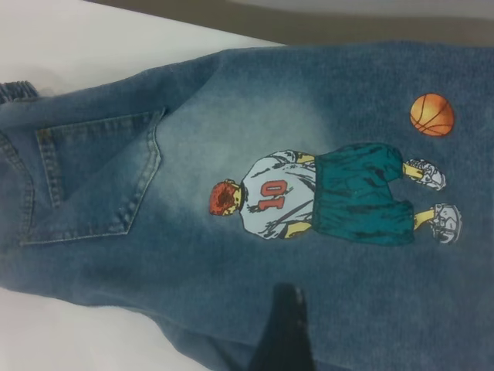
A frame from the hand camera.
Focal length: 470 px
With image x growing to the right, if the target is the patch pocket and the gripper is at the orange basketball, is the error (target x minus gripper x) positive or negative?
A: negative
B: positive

A

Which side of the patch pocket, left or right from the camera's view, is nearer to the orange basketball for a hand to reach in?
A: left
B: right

B

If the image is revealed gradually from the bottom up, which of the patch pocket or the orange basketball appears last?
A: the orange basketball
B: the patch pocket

A

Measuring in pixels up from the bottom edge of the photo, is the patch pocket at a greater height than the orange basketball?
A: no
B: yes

A

